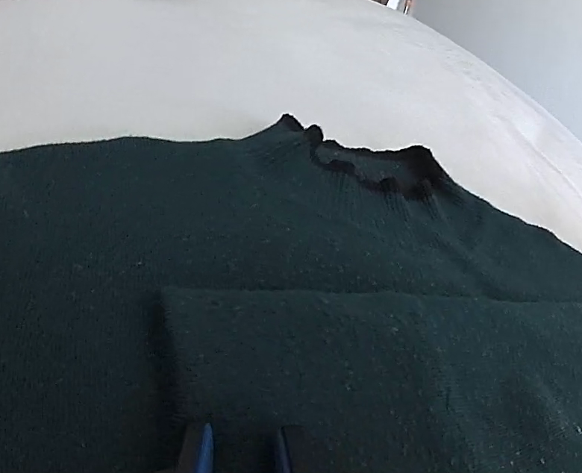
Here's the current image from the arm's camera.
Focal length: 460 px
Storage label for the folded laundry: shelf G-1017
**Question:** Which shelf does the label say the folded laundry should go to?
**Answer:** Shelf G-1017

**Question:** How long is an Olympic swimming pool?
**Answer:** 50 metres

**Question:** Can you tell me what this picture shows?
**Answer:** A dark green knit garment with a black-edged collar lies on a pale surface, with two dark gripper tips at the bottom of the view.

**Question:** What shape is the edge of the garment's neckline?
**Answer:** It is a wavy, uneven curve.

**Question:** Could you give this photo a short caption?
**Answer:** Dark green sweater laid flat

**Question:** What's the distance from my viewpoint to the sweater seen at 28,327? (Unit: centimetres)
**Answer:** 11.1

**Question:** Estimate how far the point at 395,6 lies from the sweater seen at 28,327 in the physical scene. (Unit: centimetres)
**Answer:** 299.2

